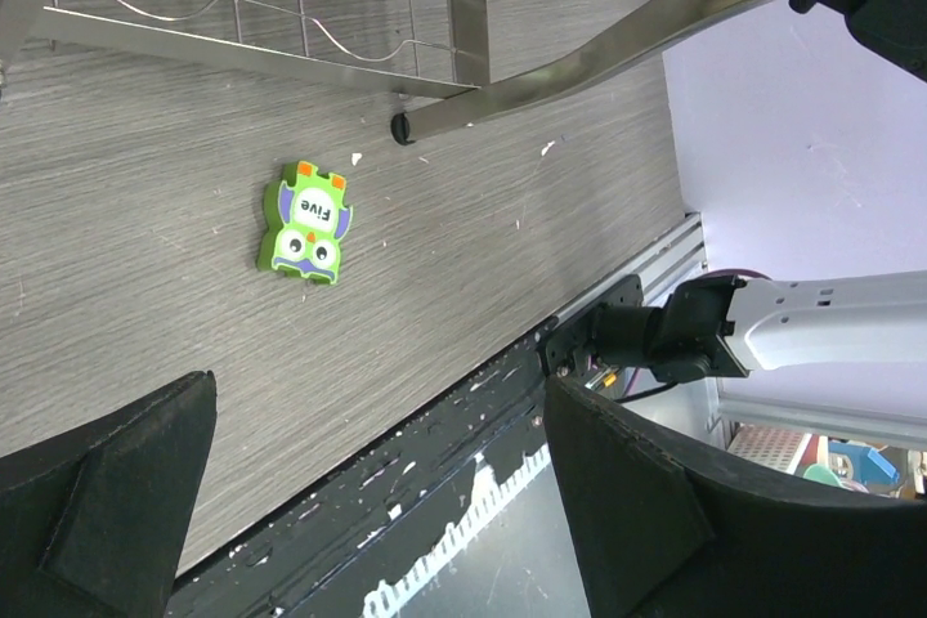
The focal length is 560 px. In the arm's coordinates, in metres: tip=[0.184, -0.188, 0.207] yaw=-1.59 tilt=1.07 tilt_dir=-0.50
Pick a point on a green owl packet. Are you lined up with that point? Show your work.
Green owl packet: at (305, 209)
Where the gripper would land, going straight down: (145, 349)
Gap right in the picture ≈ 0.086 m
Gap up in the picture ≈ 0.084 m
Picture right, in the arm's axes = (cos(yaw), sin(yaw)) = (cos(-1.59), sin(-1.59)) = (-0.019, -1.000)
Picture up, in the arm's axes = (-sin(yaw), cos(yaw)) = (1.000, -0.019)
Move = gap right * picture right + gap up * picture up = 0.086 * (-0.019, -1.000) + 0.084 * (1.000, -0.019) = (0.082, -0.088) m
Target = tip + move = (0.184, -0.188) + (0.082, -0.088) = (0.266, -0.276) m
Distance to move = sqrt(0.082^2 + (-0.088)^2) = 0.120 m
Lined up (within 0.02 m)? 0.120 >= 0.02, so no
